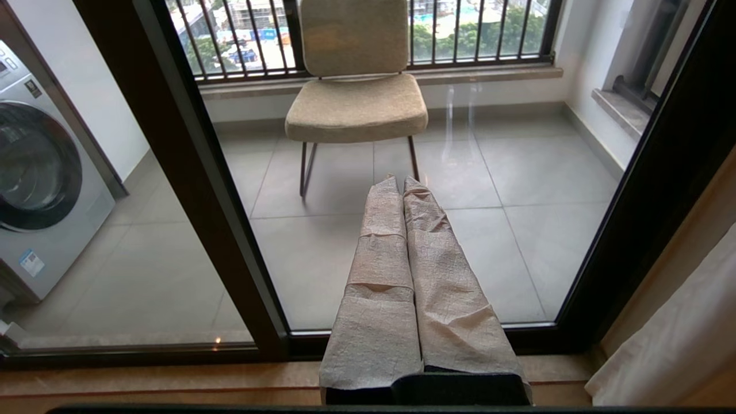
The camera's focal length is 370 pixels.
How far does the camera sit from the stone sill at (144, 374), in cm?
111.3
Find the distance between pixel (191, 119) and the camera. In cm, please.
62.2
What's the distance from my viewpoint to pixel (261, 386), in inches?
42.9
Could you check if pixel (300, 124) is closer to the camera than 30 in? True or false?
false
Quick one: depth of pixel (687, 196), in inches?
23.4
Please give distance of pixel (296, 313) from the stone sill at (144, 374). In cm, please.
47.8
